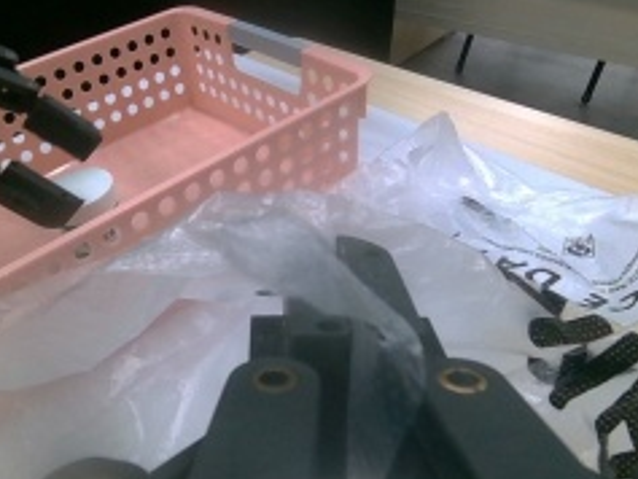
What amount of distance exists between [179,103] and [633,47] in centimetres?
122.7

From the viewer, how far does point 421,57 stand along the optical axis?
211.2 cm

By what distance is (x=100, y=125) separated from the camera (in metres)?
0.45

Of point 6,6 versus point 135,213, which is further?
point 6,6

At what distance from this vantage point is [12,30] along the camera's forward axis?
0.77m

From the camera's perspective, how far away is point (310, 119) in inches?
12.42

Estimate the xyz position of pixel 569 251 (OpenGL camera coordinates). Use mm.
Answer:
(131, -7, -316)

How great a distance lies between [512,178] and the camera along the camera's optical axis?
1.194 ft

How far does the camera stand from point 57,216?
28.2 centimetres

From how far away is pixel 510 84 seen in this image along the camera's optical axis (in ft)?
6.26

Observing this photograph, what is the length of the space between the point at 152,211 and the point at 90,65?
0.696 ft

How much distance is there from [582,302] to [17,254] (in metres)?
0.33

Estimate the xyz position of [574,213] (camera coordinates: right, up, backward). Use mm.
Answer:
(142, 14, -336)

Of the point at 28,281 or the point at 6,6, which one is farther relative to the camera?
the point at 6,6

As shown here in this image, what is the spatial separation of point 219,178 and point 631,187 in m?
0.27

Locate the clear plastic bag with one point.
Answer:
[574,235]

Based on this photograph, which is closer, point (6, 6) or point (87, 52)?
point (87, 52)

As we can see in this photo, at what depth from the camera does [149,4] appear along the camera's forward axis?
90.3cm
